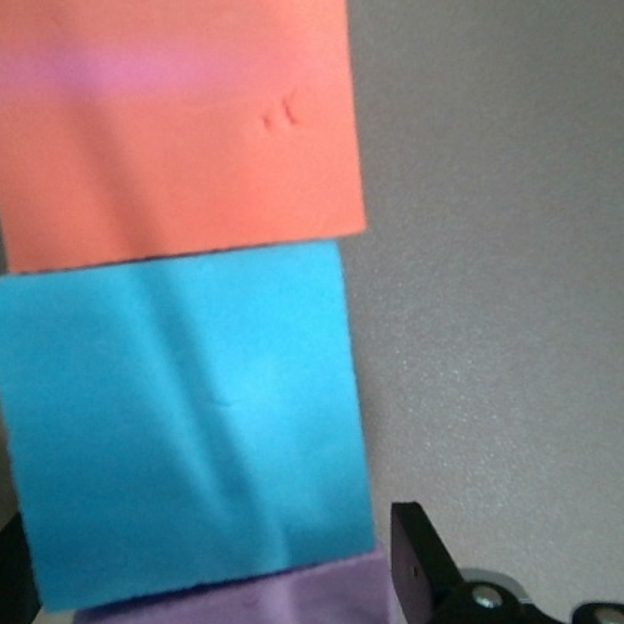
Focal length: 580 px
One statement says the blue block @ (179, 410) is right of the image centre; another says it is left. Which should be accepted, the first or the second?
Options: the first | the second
the second
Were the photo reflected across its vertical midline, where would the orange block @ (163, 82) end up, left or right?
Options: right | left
right
